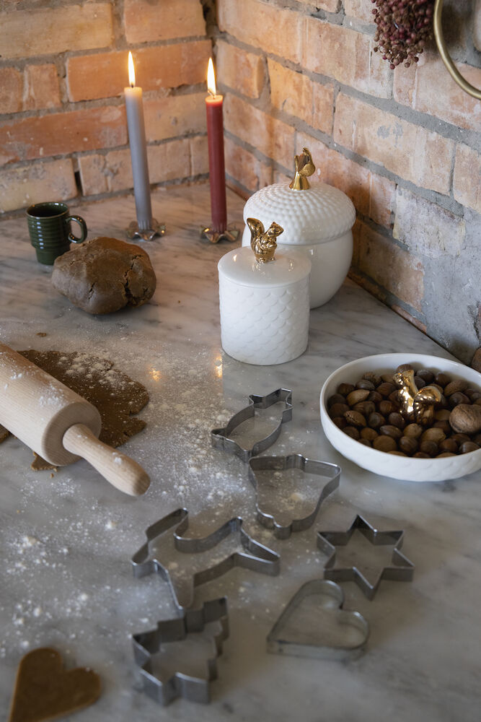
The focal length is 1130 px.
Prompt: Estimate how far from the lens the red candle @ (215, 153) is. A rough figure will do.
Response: 140 cm.

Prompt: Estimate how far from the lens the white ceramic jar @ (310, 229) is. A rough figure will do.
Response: 122 cm.

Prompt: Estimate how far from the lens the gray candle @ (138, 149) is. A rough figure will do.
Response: 143 cm.

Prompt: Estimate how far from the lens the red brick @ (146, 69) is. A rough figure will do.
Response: 151 cm.

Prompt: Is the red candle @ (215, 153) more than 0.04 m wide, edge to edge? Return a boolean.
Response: False

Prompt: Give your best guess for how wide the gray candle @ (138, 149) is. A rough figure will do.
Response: 2 cm.

